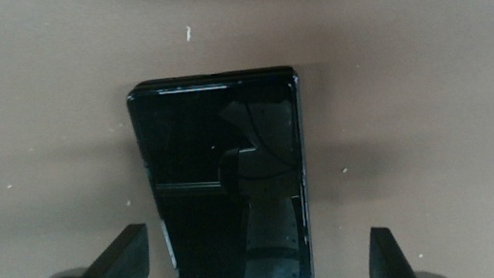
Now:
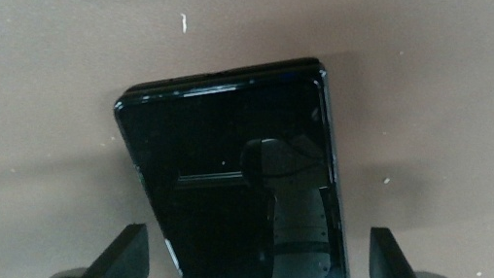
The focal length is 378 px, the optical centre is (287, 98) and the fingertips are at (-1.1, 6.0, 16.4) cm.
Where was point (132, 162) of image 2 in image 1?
[138, 147]
